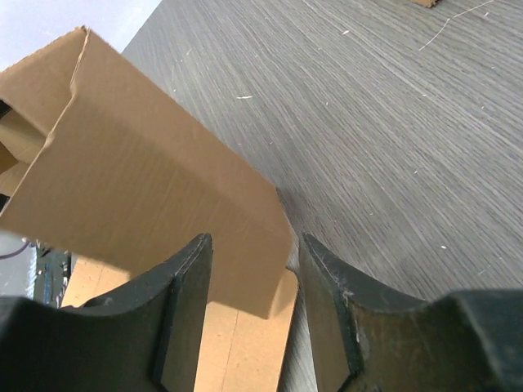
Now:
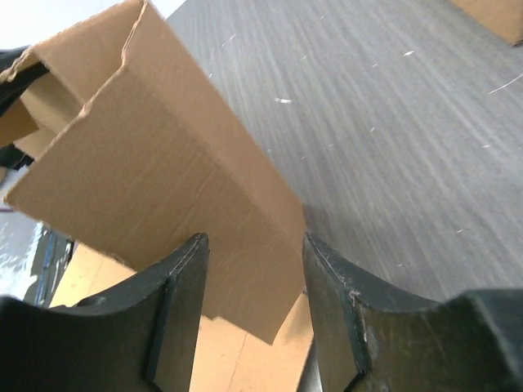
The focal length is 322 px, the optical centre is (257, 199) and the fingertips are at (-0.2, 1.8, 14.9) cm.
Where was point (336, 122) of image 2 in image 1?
[294, 105]
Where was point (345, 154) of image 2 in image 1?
[307, 131]
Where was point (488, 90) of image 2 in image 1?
[417, 48]
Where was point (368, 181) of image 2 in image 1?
[332, 149]
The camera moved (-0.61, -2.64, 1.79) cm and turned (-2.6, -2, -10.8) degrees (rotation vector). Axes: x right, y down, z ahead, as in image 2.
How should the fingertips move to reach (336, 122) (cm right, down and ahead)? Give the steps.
Same point in image 1: (294, 105)
Lens distortion: small
Without the rotation = (294, 105) rotated by (2.6, 2, 10.8) degrees = (325, 98)
Parallax in y = 98 - 122 = -24 px
Pixels from centre = 98 - 199 = -101 px
Depth = (focal length × move down - pixels from centre × move ahead) / parallax = (322 × (-2.64) - (-101) × 1.79) / (-24) = (-850.08 - (-180.79)) / (-24) = -669.29 / (-24) = 27.9 cm
Right of the camera = (x - centre x) × depth / focal length = (336 - 257) × 27.9 / 322 = 6.8 cm
Down from the camera = (y - centre y) × depth / focal length = (122 - 199) × 27.9 / 322 = -6.7 cm
Offset = (right, down, depth) - fingertips = (6.8, -6.7, 27.9) - (-0.2, 1.8, 14.9) = (7.0, -8.5, 13.0) cm
Between the fingers? no
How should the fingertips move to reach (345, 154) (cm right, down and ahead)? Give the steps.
Same point in image 1: (307, 131)
Lens distortion: small
Without the rotation = (307, 131) rotated by (2.6, 2, 10.8) degrees = (333, 127)
Parallax in y = 127 - 154 = -27 px
Pixels from centre = 127 - 199 = -72 px
Depth = (focal length × move down - pixels from centre × move ahead) / parallax = (322 × (-2.64) - (-72) × 1.79) / (-27) = (-850.08 - (-128.88)) / (-27) = -721.2 / (-27) = 26.7 cm
Right of the camera = (x - centre x) × depth / focal length = (345 - 257) × 26.7 / 322 = 7.3 cm
Down from the camera = (y - centre y) × depth / focal length = (154 - 199) × 26.7 / 322 = -3.7 cm
Offset = (right, down, depth) - fingertips = (7.3, -3.7, 26.7) - (-0.2, 1.8, 14.9) = (7.5, -5.5, 11.8) cm
Between the fingers? no
